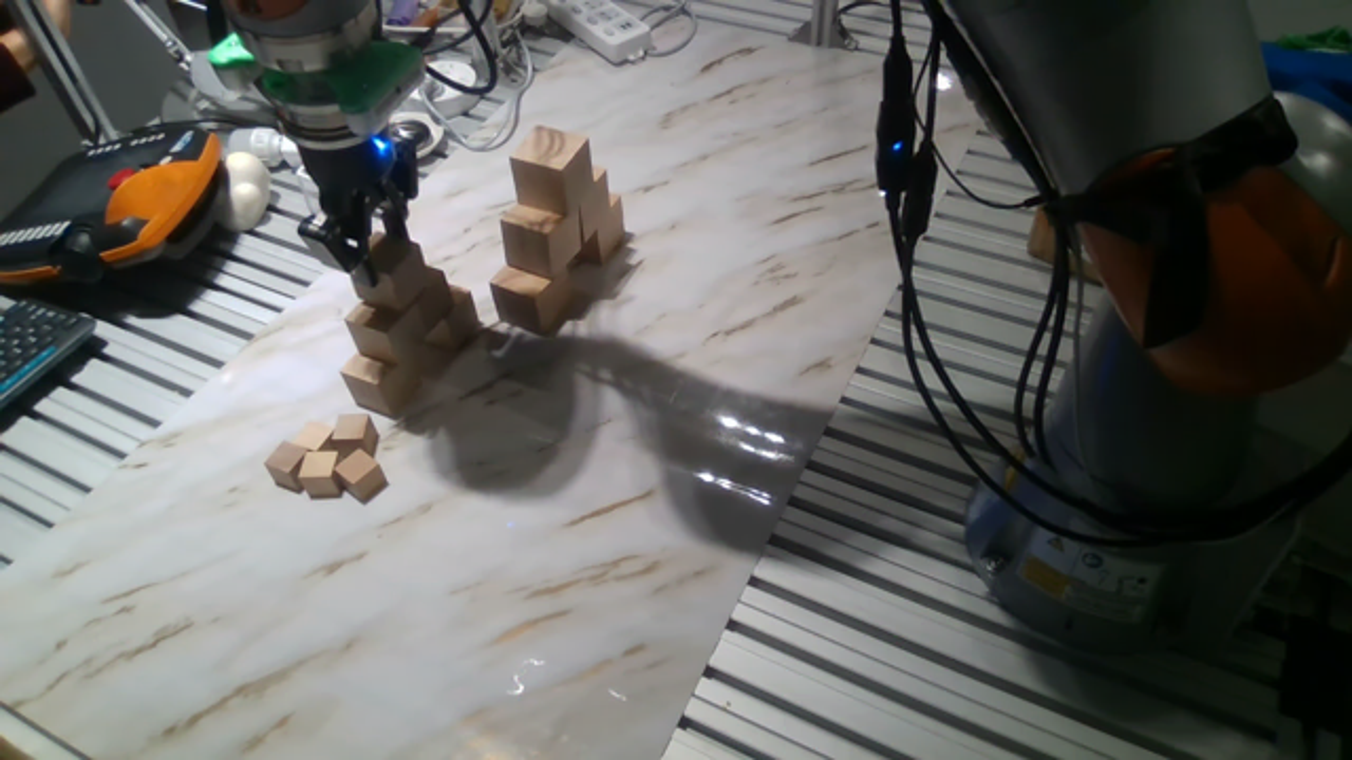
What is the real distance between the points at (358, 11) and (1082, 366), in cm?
56.8
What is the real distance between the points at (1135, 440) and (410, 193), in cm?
64.2
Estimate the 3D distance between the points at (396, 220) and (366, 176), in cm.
11.4
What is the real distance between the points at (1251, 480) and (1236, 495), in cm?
1.4
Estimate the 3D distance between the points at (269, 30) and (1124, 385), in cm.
63.3
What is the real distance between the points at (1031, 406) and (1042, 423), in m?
0.024
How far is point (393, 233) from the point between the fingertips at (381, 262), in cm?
3.1
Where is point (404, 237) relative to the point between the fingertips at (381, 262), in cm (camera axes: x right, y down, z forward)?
2.1, -2.4, 0.2
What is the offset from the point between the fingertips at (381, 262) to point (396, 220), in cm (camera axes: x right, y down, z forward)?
1.8, -3.8, -1.3
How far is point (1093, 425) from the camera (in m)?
0.674
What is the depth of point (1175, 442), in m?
0.651
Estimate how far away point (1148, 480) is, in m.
0.655
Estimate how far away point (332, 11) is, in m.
0.662
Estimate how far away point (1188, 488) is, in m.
0.650
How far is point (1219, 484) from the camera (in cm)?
65.0
